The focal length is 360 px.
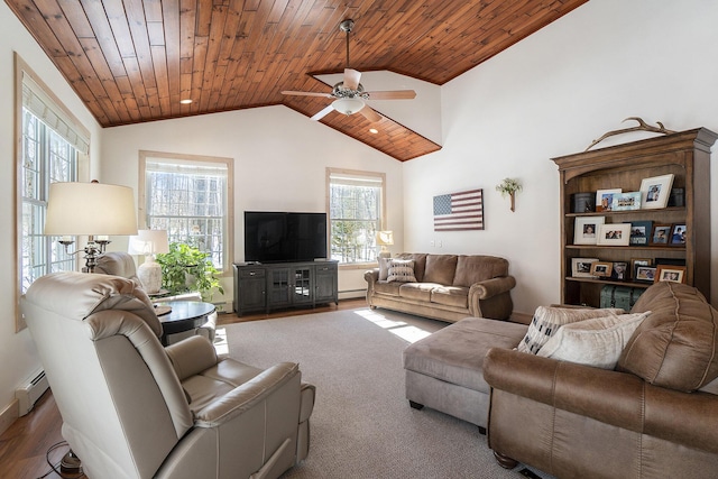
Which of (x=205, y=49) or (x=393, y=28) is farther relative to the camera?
(x=393, y=28)

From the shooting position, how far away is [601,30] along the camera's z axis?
13.0 feet

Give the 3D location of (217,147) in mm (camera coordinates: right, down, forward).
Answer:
(-2249, -1458, 5645)

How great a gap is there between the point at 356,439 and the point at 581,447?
47.1 inches

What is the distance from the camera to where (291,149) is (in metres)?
6.23

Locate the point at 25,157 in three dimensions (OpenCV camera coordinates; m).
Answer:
(-2.65, -0.65, 2.82)

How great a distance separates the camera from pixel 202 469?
1.27 m

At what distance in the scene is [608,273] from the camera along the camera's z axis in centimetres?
384

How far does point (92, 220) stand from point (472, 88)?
213 inches

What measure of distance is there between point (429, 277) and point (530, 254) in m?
1.59

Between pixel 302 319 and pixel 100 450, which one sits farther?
pixel 302 319

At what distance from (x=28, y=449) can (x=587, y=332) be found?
3.08 metres

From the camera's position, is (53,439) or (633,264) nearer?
(53,439)

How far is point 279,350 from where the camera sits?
3.83m

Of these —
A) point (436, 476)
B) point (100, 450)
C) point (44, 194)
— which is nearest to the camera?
point (100, 450)

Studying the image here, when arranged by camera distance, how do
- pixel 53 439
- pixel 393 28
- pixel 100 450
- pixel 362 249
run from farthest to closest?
pixel 362 249 → pixel 393 28 → pixel 53 439 → pixel 100 450

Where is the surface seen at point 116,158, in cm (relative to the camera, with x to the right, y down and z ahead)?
(-344, -114, 505)

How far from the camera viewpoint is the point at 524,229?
488cm

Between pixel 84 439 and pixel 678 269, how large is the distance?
4.37m

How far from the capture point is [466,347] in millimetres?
2439

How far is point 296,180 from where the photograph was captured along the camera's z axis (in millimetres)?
6273

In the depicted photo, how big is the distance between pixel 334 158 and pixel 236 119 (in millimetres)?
1825

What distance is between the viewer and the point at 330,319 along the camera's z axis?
17.2ft
